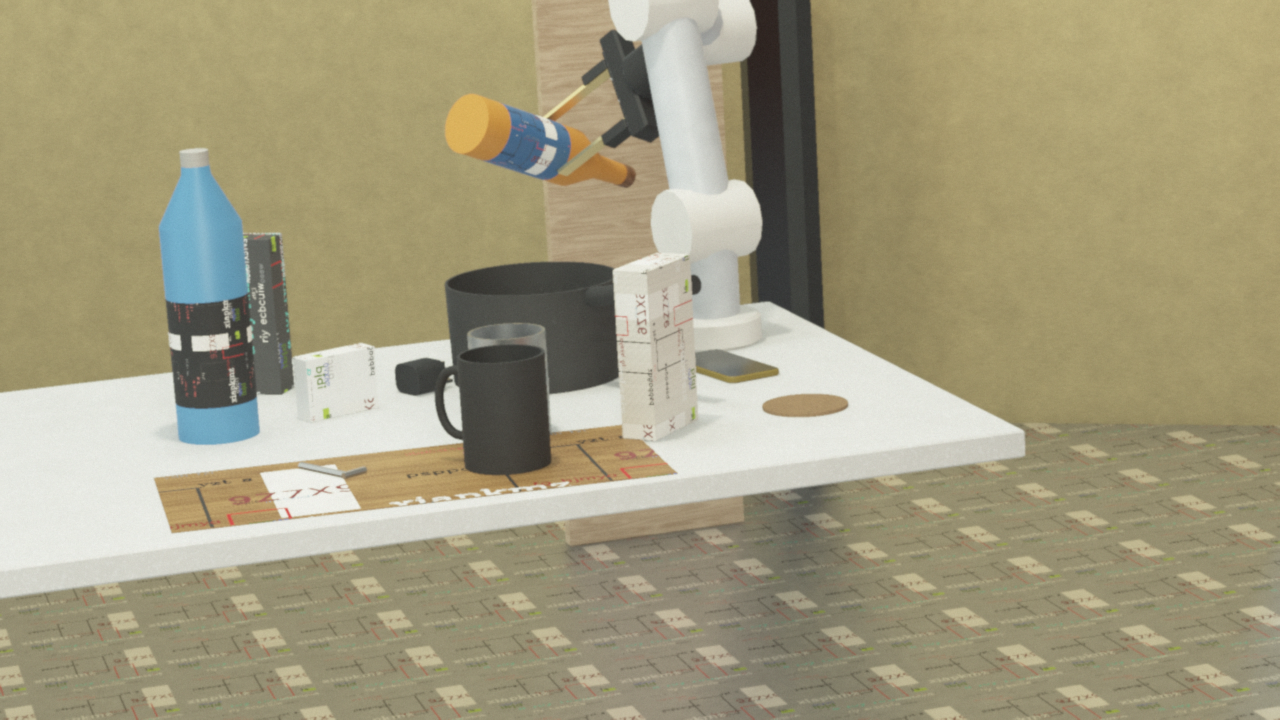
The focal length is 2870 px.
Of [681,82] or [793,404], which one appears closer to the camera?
[793,404]

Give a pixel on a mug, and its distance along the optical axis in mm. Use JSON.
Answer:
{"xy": [500, 408], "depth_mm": 2858}

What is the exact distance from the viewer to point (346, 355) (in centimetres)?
315.9

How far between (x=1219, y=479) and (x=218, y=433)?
3194mm

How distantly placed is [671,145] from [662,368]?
478 mm

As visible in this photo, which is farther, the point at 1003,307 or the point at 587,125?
the point at 1003,307

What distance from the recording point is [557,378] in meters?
3.210

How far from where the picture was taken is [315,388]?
3.141 meters

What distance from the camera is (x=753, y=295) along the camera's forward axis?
6.413 m

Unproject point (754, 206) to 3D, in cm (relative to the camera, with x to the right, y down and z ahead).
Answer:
(13.5, -18.1, 338.4)

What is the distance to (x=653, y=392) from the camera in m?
2.962

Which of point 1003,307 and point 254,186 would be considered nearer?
point 1003,307

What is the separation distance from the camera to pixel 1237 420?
622.8 cm

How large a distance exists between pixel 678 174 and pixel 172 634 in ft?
7.041

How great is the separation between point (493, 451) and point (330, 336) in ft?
12.873

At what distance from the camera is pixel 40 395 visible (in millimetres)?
3352

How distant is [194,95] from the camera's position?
6.699 m

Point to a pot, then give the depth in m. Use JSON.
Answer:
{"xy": [561, 315], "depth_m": 3.196}

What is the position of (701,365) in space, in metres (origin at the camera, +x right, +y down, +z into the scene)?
(0.070, 0.006, 3.276)
